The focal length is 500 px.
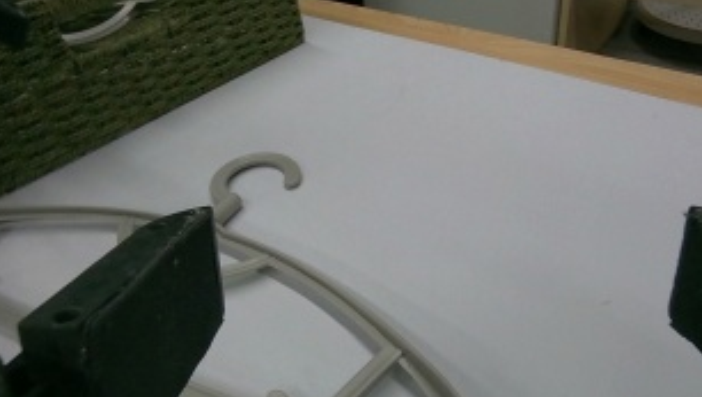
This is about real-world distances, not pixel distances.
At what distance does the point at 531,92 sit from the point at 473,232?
18.0 cm

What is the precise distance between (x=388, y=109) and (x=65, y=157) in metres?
0.266

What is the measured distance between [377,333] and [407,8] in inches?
64.32

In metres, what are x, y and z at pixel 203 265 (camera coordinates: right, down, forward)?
(-0.025, 0.011, 0.088)

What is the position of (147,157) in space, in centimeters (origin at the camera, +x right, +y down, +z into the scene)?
(-16.4, -3.4, 42.3)

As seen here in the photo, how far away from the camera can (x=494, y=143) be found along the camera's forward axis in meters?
0.367

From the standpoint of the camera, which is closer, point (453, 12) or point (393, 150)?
point (393, 150)

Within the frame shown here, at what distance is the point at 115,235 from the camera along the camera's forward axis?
35.2 centimetres

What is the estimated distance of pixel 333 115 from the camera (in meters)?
0.431

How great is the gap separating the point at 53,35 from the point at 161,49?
8.2 cm

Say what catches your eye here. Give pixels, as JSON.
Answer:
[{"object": "hanger", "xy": [294, 265]}]

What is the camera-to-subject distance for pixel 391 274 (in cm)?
28.5

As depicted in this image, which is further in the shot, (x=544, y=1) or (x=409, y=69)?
(x=544, y=1)

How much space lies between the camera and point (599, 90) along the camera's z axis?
0.401 m

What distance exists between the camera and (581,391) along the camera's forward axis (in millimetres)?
214

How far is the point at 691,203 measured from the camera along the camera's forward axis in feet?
0.945

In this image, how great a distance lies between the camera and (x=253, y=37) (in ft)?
1.685

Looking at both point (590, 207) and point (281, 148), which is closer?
point (590, 207)
